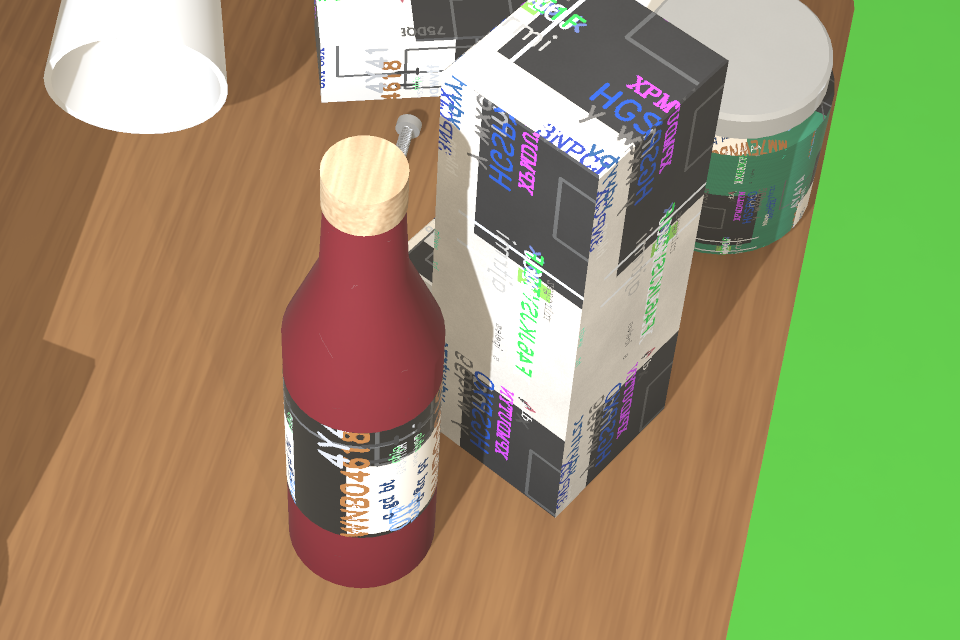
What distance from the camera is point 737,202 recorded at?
107.4cm

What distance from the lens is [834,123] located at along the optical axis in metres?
2.10

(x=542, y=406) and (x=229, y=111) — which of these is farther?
(x=229, y=111)

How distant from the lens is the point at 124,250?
109.8 centimetres

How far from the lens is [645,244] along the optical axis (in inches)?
36.27

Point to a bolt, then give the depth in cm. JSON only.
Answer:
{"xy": [407, 131], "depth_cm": 113.4}

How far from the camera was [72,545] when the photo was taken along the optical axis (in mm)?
1011

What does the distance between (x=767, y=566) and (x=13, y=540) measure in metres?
0.94

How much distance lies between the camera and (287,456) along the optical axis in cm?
96.5

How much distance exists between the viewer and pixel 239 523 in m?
1.02

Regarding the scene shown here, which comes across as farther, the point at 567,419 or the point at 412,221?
the point at 412,221

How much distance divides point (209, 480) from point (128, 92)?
17.5 cm

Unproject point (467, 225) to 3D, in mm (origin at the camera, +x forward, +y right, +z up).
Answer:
(926, -5, 35)

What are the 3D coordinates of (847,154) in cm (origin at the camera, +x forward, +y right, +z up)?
(208.4, 30.7, 13.8)

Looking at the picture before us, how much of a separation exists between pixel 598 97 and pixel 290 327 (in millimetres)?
140

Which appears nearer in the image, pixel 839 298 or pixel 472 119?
pixel 472 119

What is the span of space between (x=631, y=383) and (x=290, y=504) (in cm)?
14.5

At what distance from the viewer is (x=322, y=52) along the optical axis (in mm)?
1123
